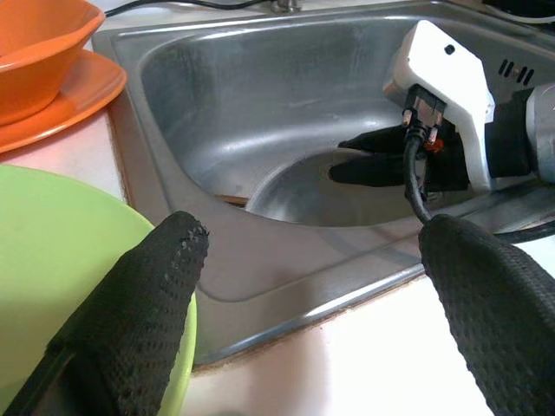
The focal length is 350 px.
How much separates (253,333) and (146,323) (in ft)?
0.272

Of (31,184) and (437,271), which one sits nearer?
(437,271)

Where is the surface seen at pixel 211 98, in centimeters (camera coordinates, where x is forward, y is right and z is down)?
(45.2, -9.2, -14.4)

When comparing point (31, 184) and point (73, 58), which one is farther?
point (73, 58)

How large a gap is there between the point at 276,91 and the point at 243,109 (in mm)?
57

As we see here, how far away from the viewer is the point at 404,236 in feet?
0.604

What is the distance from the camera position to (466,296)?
0.078 meters

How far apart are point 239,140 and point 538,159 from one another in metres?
0.383

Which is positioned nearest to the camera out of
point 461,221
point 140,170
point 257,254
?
point 461,221

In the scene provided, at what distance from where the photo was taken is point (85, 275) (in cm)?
14.8

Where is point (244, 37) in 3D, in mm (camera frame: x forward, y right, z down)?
(438, -48, -217)

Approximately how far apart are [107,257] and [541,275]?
0.507 feet

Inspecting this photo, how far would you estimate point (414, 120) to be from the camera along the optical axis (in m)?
0.178

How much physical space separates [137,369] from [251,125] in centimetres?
47.5

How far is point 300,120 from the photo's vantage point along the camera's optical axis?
0.554 metres

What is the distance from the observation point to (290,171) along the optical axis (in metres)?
0.286

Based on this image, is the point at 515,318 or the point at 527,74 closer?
the point at 515,318

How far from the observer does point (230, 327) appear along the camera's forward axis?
14.1 centimetres

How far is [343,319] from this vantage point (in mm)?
150

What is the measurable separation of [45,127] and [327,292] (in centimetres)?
20.7

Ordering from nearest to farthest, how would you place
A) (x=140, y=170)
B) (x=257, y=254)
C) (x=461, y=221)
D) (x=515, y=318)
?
(x=515, y=318)
(x=461, y=221)
(x=257, y=254)
(x=140, y=170)

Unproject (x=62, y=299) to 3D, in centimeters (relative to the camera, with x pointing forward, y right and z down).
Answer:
(14.2, -9.0, 3.7)

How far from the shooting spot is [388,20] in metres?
0.513
